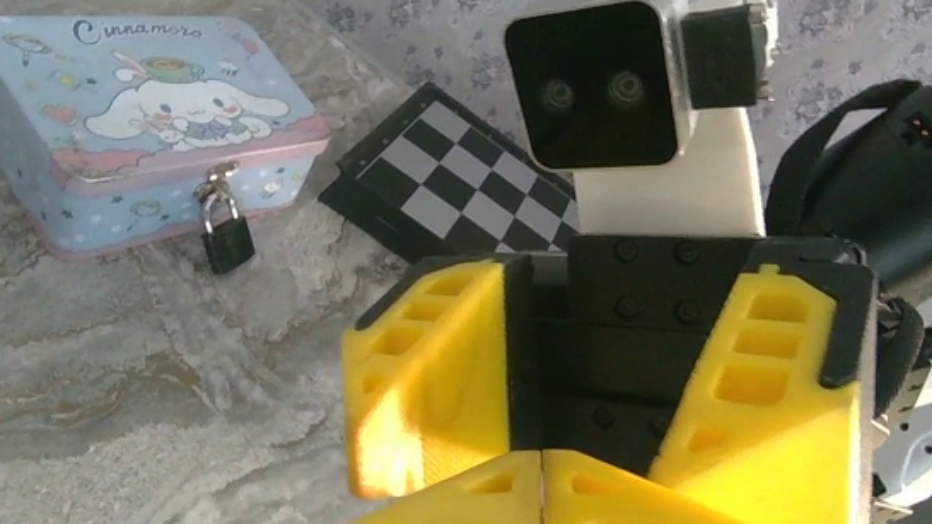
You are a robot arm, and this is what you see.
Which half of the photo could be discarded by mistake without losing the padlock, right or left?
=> Right
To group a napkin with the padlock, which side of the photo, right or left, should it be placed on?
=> Left
